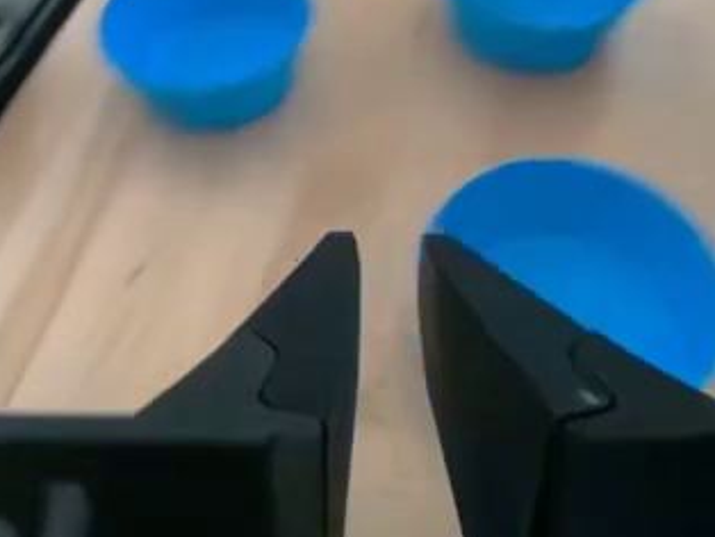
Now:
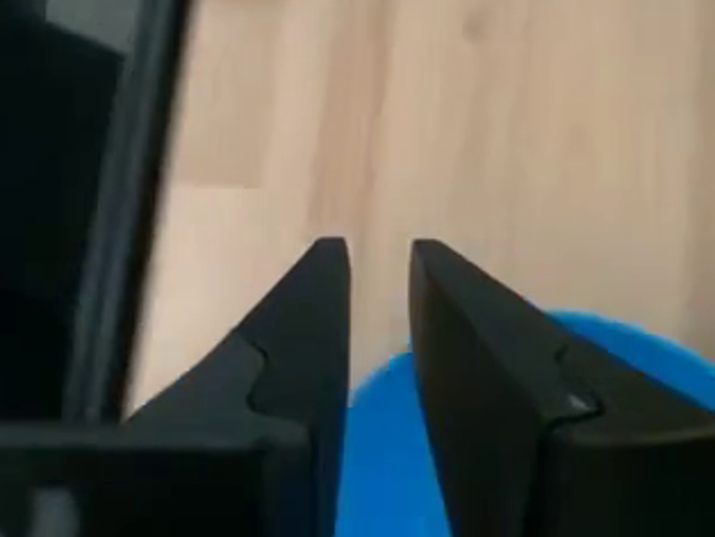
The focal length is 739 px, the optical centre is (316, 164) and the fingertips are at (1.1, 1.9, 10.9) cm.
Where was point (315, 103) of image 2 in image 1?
[8, 295]
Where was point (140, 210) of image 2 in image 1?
out of view
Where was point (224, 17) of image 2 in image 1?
out of view
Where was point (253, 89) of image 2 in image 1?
out of view
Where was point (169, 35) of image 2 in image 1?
out of view
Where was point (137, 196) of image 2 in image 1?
out of view
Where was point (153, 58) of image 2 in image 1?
out of view
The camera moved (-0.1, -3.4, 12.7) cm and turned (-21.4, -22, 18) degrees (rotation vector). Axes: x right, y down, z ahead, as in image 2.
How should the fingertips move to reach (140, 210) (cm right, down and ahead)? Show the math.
Same point in image 1: out of view, so can't triangulate
Depth by eye ~ 28.7 cm
Right of the camera = (x - centre x) * depth / focal length = (140 - 316) * 28.7 / 739 = -6.8 cm
Down from the camera = (y - centre y) * depth / focal length = (210 - 164) * 28.7 / 739 = 1.8 cm
From the fingertips = (right, down, depth) - fingertips = (-6.8, 1.8, 28.7) - (1.1, 1.9, 10.9) = (-7.9, -0.1, 17.8) cm
Between the fingers? no
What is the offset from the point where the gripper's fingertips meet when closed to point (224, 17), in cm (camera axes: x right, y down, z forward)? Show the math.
Same point in image 1: out of view, so can't triangulate
Depth by eye ~ 30.2 cm
Right of the camera = (x - centre x) * depth / focal length = (224 - 316) * 30.2 / 739 = -3.8 cm
Down from the camera = (y - centre y) * depth / focal length = (17 - 164) * 30.2 / 739 = -6.0 cm
From the fingertips = (right, down, depth) - fingertips = (-3.8, -6.0, 30.2) - (1.1, 1.9, 10.9) = (-4.9, -7.9, 19.3) cm
Between the fingers? no
